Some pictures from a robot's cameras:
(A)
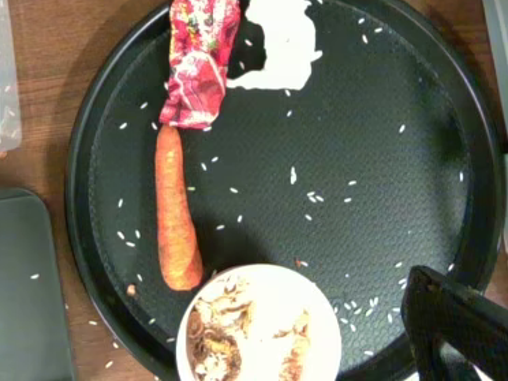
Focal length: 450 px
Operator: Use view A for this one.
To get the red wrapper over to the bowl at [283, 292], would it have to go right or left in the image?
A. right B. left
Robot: A
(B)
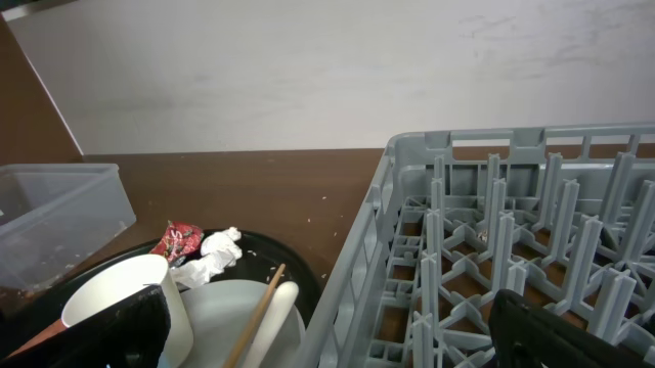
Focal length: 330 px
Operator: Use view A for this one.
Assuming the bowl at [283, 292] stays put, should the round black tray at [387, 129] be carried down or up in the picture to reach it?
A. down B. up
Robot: A
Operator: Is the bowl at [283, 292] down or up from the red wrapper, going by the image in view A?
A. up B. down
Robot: B
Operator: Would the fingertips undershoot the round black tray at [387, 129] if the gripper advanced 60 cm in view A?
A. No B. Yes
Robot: A
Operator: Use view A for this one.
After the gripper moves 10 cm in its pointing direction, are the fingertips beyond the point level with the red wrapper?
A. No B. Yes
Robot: A
